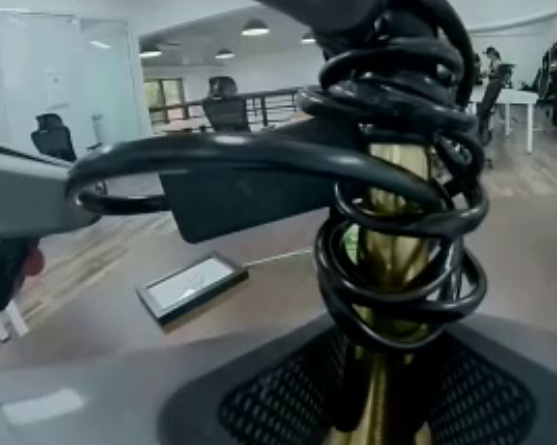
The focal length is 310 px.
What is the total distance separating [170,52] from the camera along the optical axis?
479.1 centimetres

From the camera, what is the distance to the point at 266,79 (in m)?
4.53

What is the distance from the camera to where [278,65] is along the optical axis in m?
4.39

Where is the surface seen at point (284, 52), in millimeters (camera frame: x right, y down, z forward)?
(-26, -2479, 4299)

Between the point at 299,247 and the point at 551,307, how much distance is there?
0.41 m

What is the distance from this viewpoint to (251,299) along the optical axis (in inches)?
18.24

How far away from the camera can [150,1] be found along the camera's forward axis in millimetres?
3844

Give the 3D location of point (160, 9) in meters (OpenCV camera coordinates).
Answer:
(-1.861, -2.838, 3.930)

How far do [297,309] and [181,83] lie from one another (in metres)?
5.43

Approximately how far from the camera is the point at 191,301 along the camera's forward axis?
472 millimetres

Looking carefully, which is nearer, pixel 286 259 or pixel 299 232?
pixel 286 259

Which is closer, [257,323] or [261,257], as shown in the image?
[257,323]

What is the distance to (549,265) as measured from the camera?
333mm

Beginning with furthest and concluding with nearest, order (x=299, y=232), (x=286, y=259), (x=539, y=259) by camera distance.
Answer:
(x=299, y=232) → (x=286, y=259) → (x=539, y=259)

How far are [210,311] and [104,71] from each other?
5.12 meters

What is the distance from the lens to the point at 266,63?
443.9 cm

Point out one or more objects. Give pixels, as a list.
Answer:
- black cord (396, 193)

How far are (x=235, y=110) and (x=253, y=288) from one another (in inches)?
106.38
